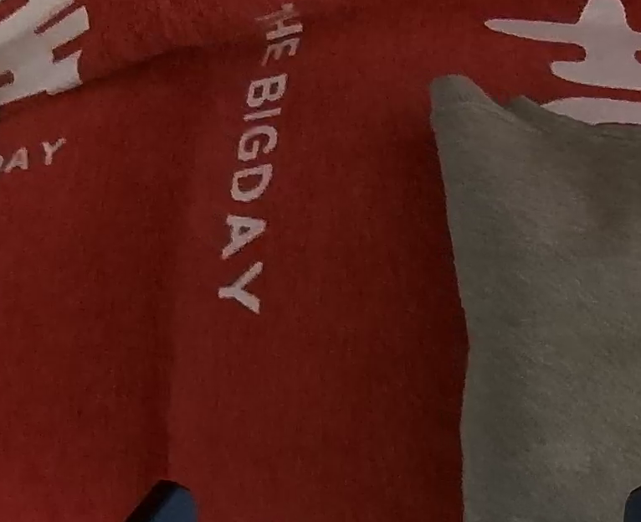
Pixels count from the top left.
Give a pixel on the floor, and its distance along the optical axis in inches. This photo doesn't show any floor.
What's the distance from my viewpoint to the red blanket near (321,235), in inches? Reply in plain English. The red blanket near (321,235) lies at roughly 13.1 in from the camera.
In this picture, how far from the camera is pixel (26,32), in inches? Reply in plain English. The distance from the camera to pixel (26,32) is 15.7 in.
